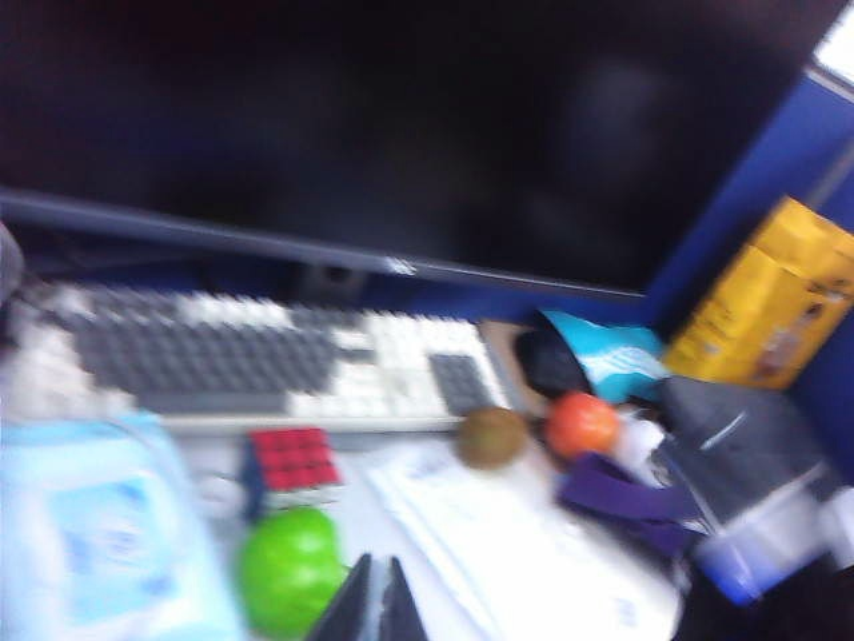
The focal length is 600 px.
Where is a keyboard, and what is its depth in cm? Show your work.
Location: (220, 363)
Opposite edges: (74, 354), (501, 382)
Size in the image = sqrt((501 - 74)^2 + (382 - 354)^2) = 428 px
Actual size ≈ 40.3 cm
Depth = focal length * actual size / size in the image = 600 * 40.3 / 428 = 56.5 cm
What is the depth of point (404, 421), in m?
0.576
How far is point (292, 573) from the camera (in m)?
0.371
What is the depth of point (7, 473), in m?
0.378
